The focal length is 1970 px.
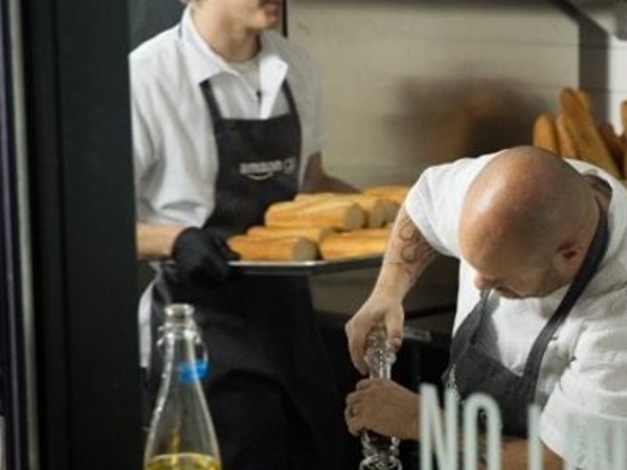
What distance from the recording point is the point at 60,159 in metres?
1.47

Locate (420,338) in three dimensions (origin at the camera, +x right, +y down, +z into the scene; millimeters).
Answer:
(100, 97, 1836)

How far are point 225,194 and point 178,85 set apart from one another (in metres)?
0.13

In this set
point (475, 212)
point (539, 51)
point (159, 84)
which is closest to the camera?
point (475, 212)

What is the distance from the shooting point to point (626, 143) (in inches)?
97.0

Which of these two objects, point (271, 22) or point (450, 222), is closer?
point (450, 222)

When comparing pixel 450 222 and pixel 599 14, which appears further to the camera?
pixel 599 14

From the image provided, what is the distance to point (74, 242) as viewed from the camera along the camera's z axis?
1.48 metres

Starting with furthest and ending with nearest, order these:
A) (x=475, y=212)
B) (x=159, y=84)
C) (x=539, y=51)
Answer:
(x=539, y=51) → (x=159, y=84) → (x=475, y=212)

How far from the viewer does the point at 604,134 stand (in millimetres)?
2456

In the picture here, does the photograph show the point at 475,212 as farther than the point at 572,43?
No

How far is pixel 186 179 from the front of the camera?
209 centimetres

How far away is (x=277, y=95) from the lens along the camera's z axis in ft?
7.20

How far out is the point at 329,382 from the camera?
6.82 feet

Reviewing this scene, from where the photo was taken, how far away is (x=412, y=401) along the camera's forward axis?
1.86 m

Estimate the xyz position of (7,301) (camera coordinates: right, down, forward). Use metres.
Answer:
(-0.23, 0.05, 1.50)

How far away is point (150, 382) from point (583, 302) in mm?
378

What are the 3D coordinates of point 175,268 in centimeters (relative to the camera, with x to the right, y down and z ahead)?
(-14, 3, 207)

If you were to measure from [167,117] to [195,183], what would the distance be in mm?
79

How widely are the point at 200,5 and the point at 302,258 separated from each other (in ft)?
0.99

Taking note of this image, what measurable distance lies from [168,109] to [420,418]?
0.47 metres

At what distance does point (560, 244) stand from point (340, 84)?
706 millimetres

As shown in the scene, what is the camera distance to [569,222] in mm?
1676
